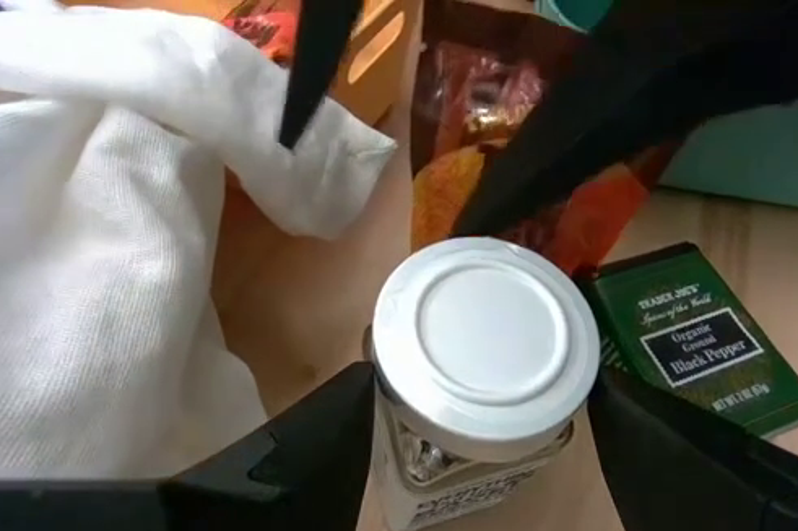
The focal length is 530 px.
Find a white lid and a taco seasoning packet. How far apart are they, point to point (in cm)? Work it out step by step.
White lid: at (486, 340), depth ≈ 10.1 cm
Taco seasoning packet: at (498, 54), depth ≈ 14.0 cm
Gap in the image plane ≈ 7.4 cm
Depth gap = 14.0 − 10.1 = 3.9 cm
Straight-line distance = √(gap in the image plane² + depth gap²) = √(7.4² + 3.9²) = 8.4 cm
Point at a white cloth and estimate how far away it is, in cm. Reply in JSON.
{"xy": [78, 111], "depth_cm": 10.6}
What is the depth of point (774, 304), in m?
0.250
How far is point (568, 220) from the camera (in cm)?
16.9
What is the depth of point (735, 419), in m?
0.180
